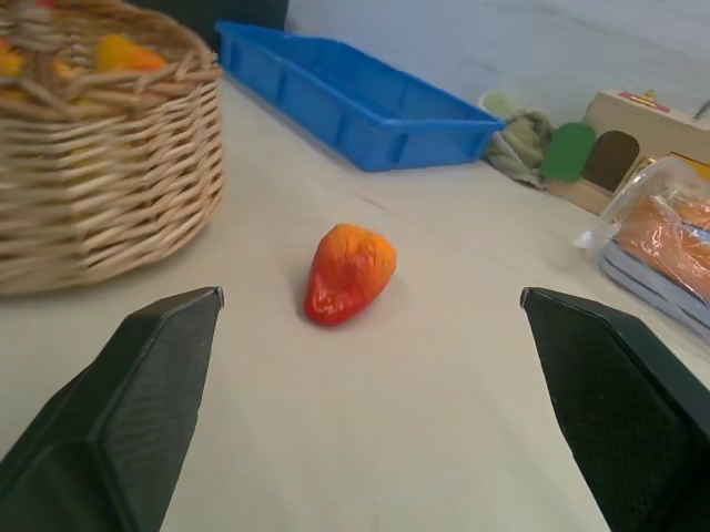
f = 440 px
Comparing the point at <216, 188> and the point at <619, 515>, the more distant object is the point at <216, 188>.
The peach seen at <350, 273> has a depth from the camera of 254 millimetres.
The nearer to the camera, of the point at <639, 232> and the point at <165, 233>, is the point at <165, 233>.
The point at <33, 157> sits 171 millimetres from the camera.
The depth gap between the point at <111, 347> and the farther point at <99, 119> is 109 millimetres.
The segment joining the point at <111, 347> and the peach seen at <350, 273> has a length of 191 millimetres.
